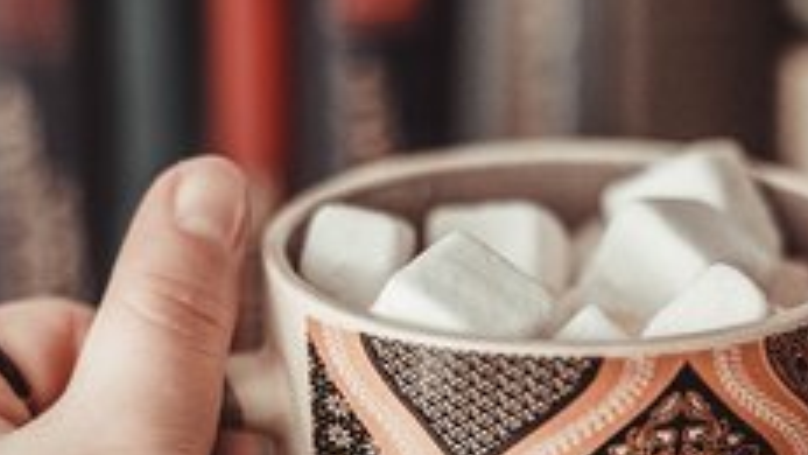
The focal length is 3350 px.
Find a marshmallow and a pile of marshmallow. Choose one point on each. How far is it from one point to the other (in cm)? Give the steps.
Marshmallow: pixel (466, 292), depth ~ 46.0 cm
Pile of marshmallow: pixel (557, 274), depth ~ 50.6 cm
Offset in the image plane ~ 1.4 cm
Depth offset = 50.6 - 46.0 = 4.6 cm
Straight-line distance = sqrt(offset in the image plane**2 + depth offset**2) = sqrt(1.4**2 + 4.6**2) = 4.8 cm
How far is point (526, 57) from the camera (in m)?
0.736
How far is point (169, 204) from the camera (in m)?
0.495
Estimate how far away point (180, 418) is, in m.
0.473
